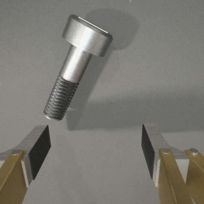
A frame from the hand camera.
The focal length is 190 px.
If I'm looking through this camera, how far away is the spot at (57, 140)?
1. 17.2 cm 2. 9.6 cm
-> 1.
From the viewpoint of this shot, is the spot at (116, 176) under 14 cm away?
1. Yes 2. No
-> 2.
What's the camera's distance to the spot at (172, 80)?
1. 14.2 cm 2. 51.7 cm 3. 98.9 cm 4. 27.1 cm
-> 1.
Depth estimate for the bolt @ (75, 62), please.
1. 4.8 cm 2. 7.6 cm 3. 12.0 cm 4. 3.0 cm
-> 3.
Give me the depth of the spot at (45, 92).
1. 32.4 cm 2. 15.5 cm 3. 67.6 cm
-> 2.
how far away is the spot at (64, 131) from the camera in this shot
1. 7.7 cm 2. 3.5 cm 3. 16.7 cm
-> 3.
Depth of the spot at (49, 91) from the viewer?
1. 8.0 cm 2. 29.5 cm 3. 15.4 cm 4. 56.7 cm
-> 3.
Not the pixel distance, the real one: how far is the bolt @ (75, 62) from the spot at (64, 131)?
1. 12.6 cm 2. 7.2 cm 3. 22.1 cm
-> 2.
